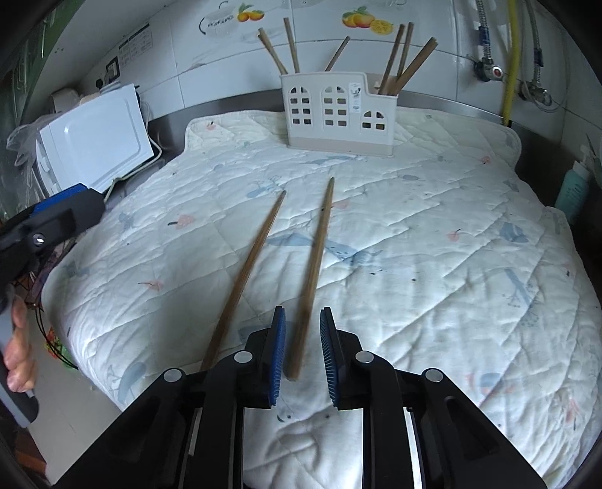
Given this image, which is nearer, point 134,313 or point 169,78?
point 134,313

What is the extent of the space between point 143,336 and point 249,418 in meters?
0.105

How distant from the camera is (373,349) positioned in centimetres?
12.7

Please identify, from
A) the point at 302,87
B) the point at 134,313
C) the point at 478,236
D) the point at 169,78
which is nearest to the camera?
the point at 134,313

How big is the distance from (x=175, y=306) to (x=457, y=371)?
0.674ft

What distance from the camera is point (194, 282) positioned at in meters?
0.178

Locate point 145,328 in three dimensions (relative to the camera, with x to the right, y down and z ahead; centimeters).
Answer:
(-12.2, 5.8, 14.6)

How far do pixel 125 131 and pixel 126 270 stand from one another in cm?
47.9

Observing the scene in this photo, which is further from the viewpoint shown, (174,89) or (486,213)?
(174,89)

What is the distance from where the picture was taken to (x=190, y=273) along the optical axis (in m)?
0.187

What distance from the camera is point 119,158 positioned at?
41.8 centimetres

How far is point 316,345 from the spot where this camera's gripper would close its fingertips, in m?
0.020

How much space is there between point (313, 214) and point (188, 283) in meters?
0.136

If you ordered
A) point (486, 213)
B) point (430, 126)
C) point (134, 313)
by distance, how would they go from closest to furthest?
point (134, 313), point (486, 213), point (430, 126)

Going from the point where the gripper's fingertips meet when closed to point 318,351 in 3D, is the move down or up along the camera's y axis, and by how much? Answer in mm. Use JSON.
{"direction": "down", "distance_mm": 20}

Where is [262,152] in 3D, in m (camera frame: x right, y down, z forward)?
(-0.069, -0.192, 0.395)

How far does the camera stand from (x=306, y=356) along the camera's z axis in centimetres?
12.8

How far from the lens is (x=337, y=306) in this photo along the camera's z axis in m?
0.152

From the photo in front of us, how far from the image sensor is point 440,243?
0.184 m

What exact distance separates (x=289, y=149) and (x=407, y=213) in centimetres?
26.2

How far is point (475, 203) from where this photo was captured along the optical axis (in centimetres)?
22.9

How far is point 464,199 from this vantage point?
0.236m

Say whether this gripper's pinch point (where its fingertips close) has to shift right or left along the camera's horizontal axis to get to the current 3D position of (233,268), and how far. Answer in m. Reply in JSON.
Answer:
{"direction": "left", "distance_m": 0.057}

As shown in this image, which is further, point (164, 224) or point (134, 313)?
point (164, 224)

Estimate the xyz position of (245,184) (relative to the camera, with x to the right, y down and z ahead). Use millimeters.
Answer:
(-74, -97, 297)

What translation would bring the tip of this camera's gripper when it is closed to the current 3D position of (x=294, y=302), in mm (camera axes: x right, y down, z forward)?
(-5, -4, 28)

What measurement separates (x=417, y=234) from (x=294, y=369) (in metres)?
0.159
